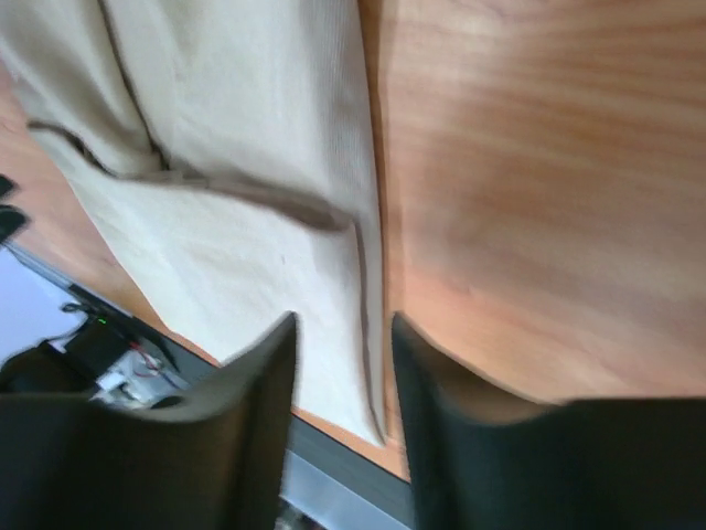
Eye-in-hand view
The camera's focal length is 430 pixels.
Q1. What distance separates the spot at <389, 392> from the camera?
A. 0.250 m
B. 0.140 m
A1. A

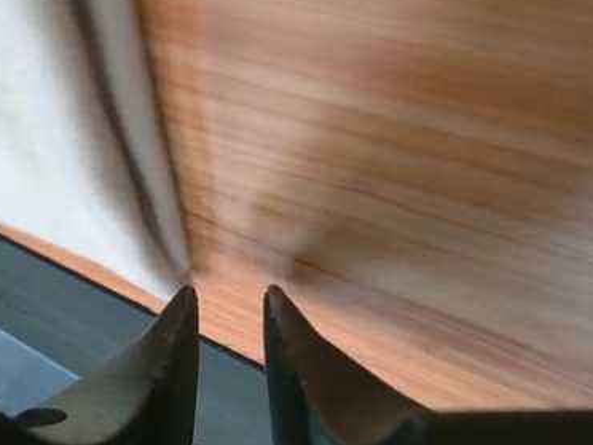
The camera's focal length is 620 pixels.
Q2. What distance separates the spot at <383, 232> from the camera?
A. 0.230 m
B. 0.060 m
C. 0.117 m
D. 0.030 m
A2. C

